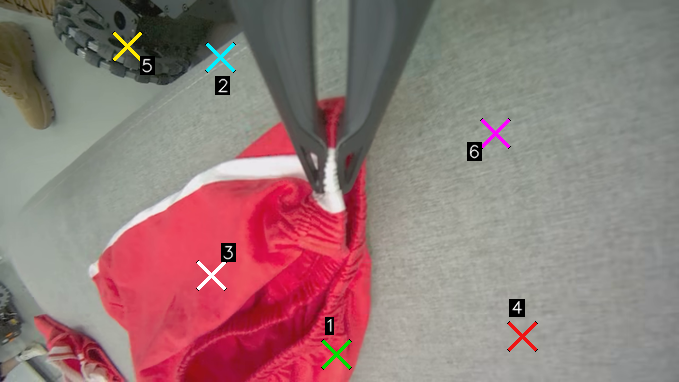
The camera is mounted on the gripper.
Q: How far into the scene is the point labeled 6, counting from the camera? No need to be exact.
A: about 107 millimetres
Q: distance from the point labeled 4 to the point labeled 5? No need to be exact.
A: about 599 millimetres
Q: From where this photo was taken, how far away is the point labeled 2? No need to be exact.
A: about 148 millimetres
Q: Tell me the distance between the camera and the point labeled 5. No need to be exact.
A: about 395 millimetres
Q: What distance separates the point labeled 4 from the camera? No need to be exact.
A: about 131 millimetres
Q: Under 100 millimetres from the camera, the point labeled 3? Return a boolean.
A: false
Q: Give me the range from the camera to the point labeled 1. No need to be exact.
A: about 156 millimetres
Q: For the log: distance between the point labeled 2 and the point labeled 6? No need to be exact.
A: about 152 millimetres
